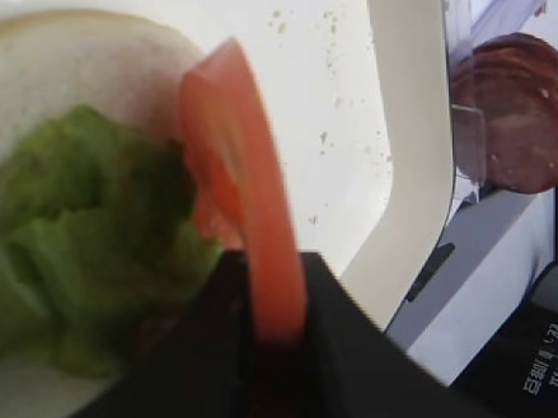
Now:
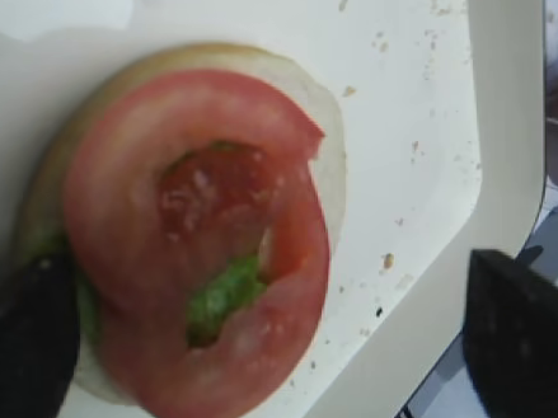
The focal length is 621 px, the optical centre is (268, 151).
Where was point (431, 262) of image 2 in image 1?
[349, 263]
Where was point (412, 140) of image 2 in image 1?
[320, 131]
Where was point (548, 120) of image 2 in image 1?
[453, 106]
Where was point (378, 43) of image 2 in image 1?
[275, 23]
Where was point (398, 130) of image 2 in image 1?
[304, 120]
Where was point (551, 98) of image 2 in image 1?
[453, 84]
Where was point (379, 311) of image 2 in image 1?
hidden
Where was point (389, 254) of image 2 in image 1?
hidden
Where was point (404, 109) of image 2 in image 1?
[309, 98]
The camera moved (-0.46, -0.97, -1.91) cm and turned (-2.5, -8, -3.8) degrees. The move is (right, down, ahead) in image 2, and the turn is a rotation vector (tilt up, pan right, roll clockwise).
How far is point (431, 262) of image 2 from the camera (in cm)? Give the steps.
Match in image 1: (349, 263)
Lens distortion: small
Without the rotation = (349, 263) rotated by (2.5, 8, 3.8) degrees = (431, 246)
Shift in y = 246 - 262 = -16 px
Pixels from centre = 246 - 151 = 95 px
Depth = (focal length · move down - pixels from centre · move ahead) / shift = (621 · (-0.97) - 95 · (-1.91)) / (-16) = (-602.37 - (-181.45)) / (-16) = -420.92 / (-16) = 26.3 cm
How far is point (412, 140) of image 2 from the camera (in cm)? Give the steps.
Match in image 1: (320, 131)
Lens distortion: small
Without the rotation = (320, 131) rotated by (2.5, 8, 3.8) degrees = (411, 110)
Shift in y = 110 - 140 = -30 px
Pixels from centre = 110 - 151 = -41 px
Depth = (focal length · move down - pixels from centre · move ahead) / shift = (621 · (-0.97) - (-41) · (-1.91)) / (-30) = (-602.37 - 78.31) / (-30) = -680.68 / (-30) = 22.7 cm
